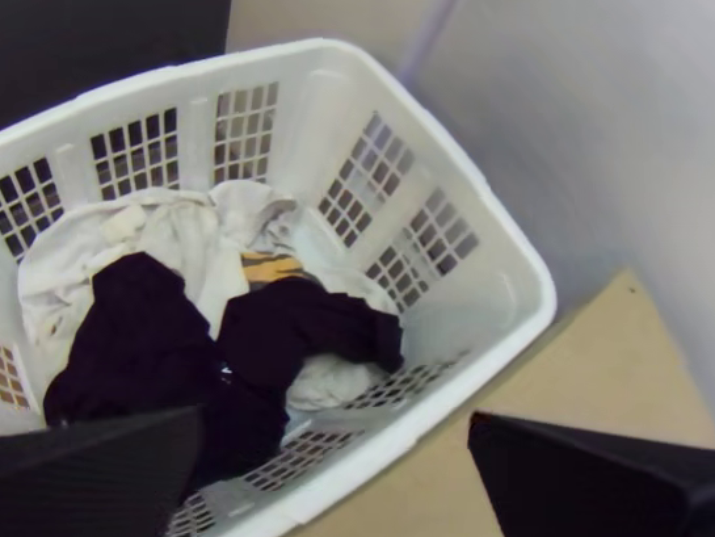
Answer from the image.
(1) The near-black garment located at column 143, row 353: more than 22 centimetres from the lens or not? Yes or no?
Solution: yes
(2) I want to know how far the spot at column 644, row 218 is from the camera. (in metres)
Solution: about 0.482 metres
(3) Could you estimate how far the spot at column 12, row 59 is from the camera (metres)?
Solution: about 0.686 metres
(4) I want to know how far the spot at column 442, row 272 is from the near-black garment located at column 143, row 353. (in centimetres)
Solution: about 34.1 centimetres
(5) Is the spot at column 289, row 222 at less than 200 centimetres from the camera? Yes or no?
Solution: yes
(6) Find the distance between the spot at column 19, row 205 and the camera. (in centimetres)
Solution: about 38.0 centimetres
